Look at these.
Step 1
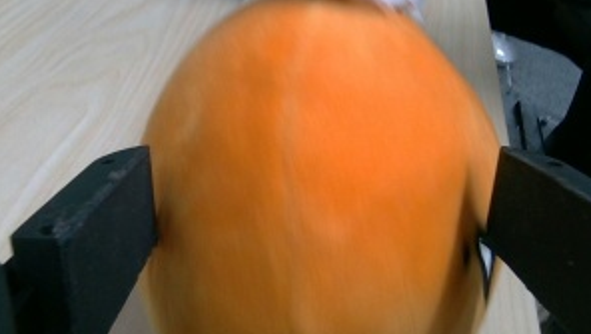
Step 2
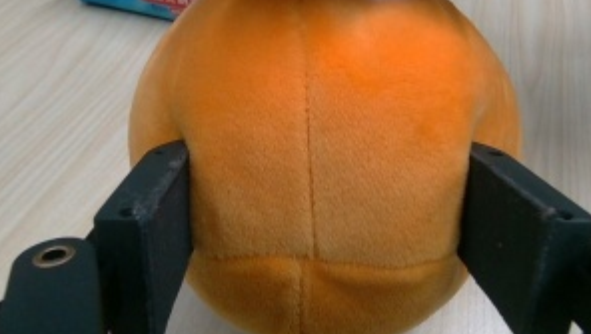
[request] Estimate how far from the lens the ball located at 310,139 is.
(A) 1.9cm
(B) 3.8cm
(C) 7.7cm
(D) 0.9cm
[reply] C
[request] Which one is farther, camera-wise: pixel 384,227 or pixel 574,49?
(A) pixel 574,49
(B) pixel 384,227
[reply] A
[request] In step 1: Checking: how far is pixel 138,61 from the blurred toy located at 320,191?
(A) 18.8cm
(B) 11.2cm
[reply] A
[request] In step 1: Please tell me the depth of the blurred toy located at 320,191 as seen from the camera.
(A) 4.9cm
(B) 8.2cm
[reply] B
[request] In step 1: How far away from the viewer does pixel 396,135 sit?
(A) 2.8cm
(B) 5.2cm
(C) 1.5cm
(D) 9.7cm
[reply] D
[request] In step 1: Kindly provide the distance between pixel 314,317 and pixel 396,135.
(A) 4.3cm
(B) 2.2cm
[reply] A
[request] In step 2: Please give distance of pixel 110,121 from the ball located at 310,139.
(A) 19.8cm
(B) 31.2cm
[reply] A
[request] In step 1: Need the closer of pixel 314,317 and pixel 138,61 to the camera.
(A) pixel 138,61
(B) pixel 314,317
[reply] B
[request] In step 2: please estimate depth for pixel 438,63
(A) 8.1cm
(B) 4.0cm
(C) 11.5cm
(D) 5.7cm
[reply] A
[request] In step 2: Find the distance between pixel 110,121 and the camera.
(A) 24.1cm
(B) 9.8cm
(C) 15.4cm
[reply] A
